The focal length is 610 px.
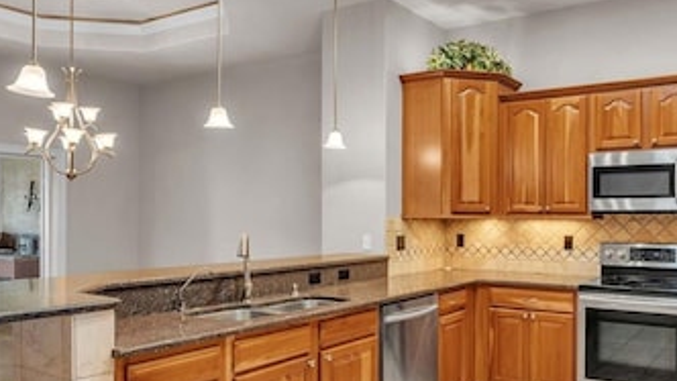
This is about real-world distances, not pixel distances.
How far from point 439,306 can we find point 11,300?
2495 millimetres

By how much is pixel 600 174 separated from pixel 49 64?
235 inches

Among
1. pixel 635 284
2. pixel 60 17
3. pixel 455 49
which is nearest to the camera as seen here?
pixel 635 284

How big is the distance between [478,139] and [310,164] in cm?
227

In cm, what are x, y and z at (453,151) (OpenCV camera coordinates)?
(88, -29, 458)

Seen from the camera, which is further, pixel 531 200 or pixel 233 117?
pixel 233 117

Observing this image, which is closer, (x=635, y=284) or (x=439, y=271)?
(x=635, y=284)

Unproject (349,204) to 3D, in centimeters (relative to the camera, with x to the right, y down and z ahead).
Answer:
(11, 12, 486)

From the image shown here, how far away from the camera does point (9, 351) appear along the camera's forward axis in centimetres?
659

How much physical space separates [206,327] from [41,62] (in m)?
5.66

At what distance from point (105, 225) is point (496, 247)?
4.97 meters

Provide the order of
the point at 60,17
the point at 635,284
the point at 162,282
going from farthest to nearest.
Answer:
the point at 60,17
the point at 635,284
the point at 162,282

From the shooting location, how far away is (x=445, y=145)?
4546 mm

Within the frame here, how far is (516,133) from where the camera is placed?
4612mm

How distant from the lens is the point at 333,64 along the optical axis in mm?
4956

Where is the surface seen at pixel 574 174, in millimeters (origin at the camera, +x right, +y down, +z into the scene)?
(1718, -120, 4278)

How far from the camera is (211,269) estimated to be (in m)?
3.40

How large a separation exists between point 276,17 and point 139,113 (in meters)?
3.47

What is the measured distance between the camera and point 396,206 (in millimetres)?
4696

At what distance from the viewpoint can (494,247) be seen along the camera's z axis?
5.00 m

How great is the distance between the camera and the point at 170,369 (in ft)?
7.90

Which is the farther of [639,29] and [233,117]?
[233,117]

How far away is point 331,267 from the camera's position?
4123 mm
